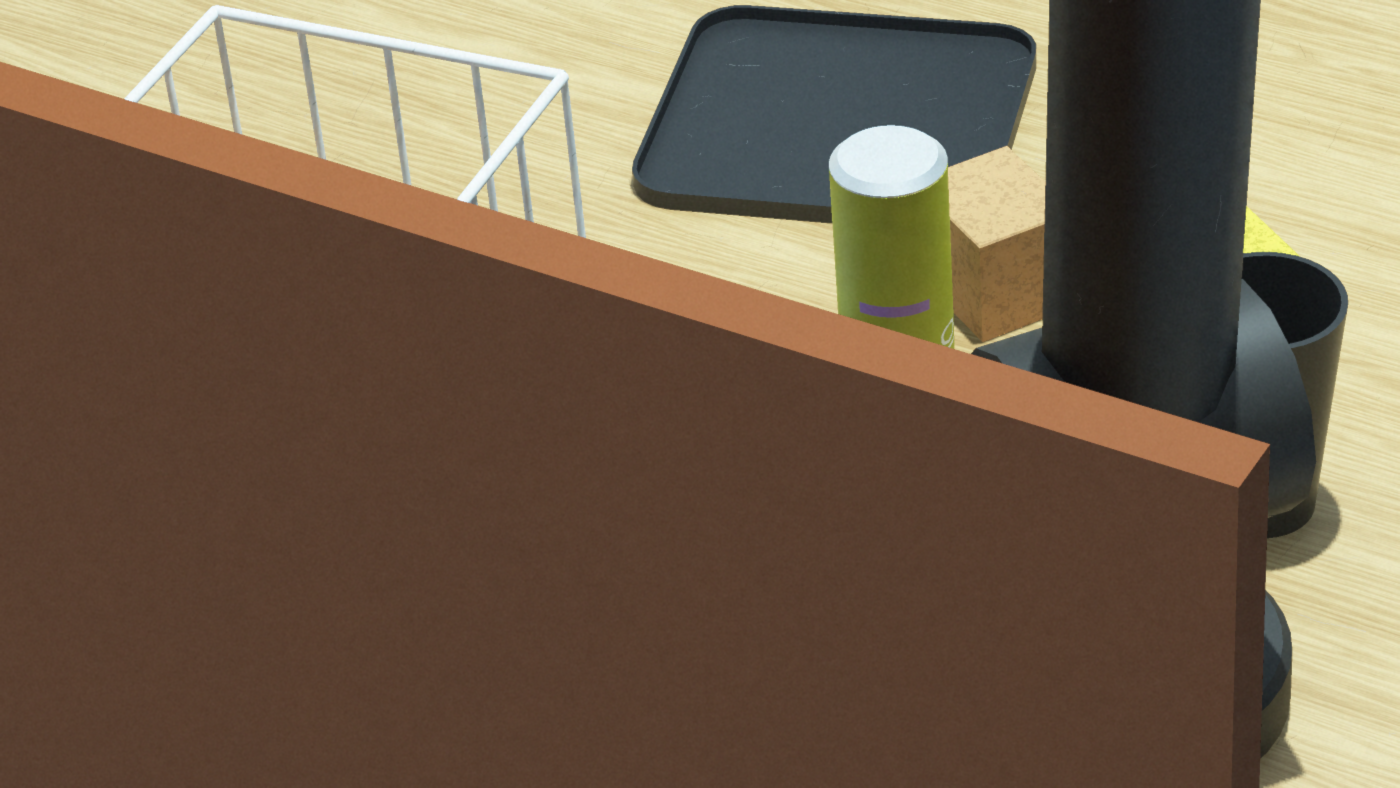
Let me know the depth of the spot at (0, 170). Report lengths in feet.
It's roughly 3.8 feet from the lens.
Which object has the greater depth, the can at pixel (893, 232) or the tray at pixel (815, 91)?
The tray.
Which sits closer to the camera, the box at pixel (996, 243) or the spot at (956, 655), in this frame?
The spot at (956, 655) is nearer.
From where the camera stands, is the spot at (1292, 330) or the spot at (1132, 17) closer?
Pretty sure it's the spot at (1132, 17).
Along the viewing direction, how far away is the spot at (776, 431)? Report lengths in feet.
It's 3.4 feet away.
From the camera's point of view, which is nearer: the spot at (227, 143) or the spot at (937, 185)?
The spot at (227, 143) is nearer the lens.
how far is the tray at pixel (815, 91) from the box at pixel (996, 243) in real life
Report lengths in feet.
About 0.8 feet, straight-line.
